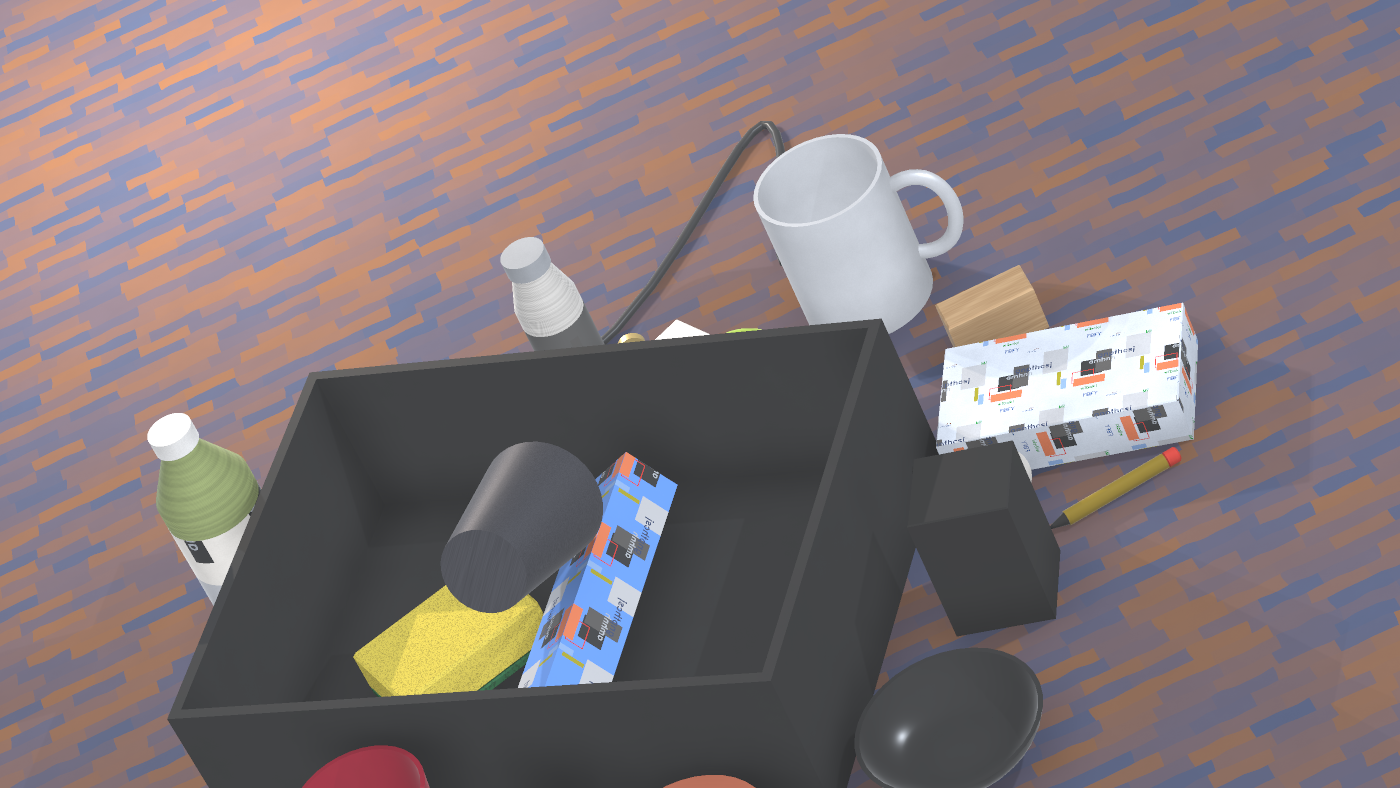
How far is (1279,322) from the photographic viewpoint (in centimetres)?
316.5

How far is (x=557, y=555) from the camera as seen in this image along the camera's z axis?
308.9 centimetres

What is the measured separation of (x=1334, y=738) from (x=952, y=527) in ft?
0.870

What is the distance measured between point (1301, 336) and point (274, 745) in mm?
684

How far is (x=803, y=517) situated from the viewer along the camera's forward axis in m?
3.184

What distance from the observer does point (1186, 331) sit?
3151mm

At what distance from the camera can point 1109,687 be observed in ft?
9.791

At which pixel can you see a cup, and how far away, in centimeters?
(521,526), 306.1 centimeters

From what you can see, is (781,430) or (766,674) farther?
(781,430)

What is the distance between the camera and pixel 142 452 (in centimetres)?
347.7

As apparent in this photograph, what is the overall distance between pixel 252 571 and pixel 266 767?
0.145 metres

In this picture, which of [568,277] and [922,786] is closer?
[922,786]

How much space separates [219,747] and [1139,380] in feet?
1.990

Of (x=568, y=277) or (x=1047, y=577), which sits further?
(x=568, y=277)

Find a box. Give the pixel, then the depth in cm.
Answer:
(984, 538), 300.1 cm

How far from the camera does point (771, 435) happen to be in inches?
126.00

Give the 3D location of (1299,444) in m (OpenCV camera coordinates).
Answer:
(0.364, 0.031, 3.078)

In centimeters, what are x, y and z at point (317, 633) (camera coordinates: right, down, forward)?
(-24.5, 15.3, 324.0)

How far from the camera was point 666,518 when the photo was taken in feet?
10.596
